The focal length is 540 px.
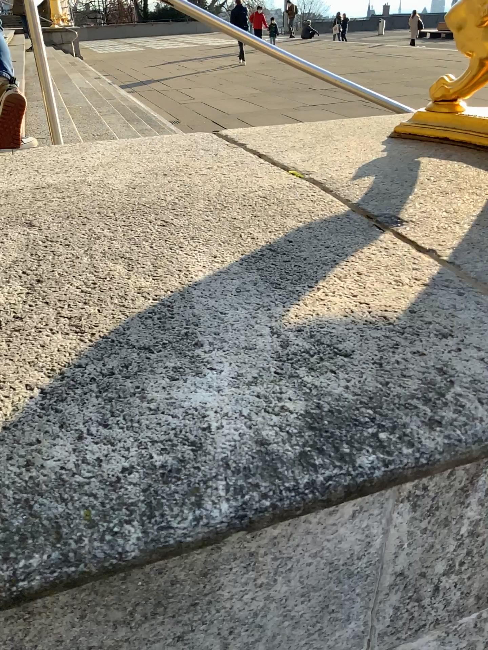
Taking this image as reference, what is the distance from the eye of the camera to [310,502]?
0.44m

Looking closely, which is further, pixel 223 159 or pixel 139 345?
pixel 223 159

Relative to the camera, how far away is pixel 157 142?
152cm

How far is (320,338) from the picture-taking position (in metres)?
0.60

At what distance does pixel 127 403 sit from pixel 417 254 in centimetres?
49

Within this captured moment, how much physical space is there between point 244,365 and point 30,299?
0.31 metres

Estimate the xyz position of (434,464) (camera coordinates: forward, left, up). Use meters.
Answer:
(0.46, -0.17, -0.13)

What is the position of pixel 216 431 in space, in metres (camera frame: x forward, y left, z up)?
(0.48, 0.02, -0.10)

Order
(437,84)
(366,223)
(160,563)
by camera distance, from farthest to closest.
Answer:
(437,84), (366,223), (160,563)

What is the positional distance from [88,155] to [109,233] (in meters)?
0.63

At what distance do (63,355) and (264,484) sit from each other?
27 centimetres

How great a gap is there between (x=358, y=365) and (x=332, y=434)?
0.11 m

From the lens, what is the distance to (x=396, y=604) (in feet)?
2.65

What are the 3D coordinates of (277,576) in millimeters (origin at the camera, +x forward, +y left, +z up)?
(666, -42, -320)

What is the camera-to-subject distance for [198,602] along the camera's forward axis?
63 centimetres

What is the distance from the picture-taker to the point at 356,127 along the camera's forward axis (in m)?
1.66

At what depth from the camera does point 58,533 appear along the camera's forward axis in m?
0.40

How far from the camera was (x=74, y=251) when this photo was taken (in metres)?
0.81

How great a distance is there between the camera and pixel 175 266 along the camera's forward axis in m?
0.75

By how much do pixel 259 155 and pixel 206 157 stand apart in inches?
5.3

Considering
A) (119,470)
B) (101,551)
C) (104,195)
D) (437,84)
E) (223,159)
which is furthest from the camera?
(437,84)

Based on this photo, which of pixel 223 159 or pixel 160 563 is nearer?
pixel 160 563

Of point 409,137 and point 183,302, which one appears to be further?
point 409,137
